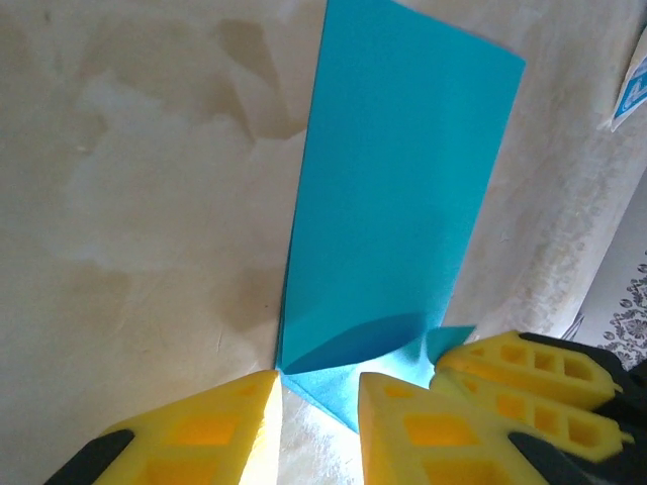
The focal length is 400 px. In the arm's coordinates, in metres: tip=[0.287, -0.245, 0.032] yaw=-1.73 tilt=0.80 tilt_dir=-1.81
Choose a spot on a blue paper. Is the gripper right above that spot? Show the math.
Blue paper: at (414, 95)
Where the gripper would land: (270, 352)
Error right in the picture ≈ 0.050 m
Error up in the picture ≈ 0.059 m
Picture right, in the arm's axes = (cos(yaw), sin(yaw)) = (cos(-1.73), sin(-1.73)) = (-0.159, -0.987)
Picture up, in the arm's axes = (-sin(yaw), cos(yaw)) = (0.987, -0.159)
Move = error right * picture right + error up * picture up = 0.050 * (-0.159, -0.987) + 0.059 * (0.987, -0.159) = (0.050, -0.059) m
Target = tip + move = (0.287, -0.245) + (0.050, -0.059) = (0.337, -0.304) m
Length of the move = sqrt(0.050^2 + (-0.059)^2) = 0.077 m
Lined up (within 0.02 m)? 0.077 >= 0.02, so no
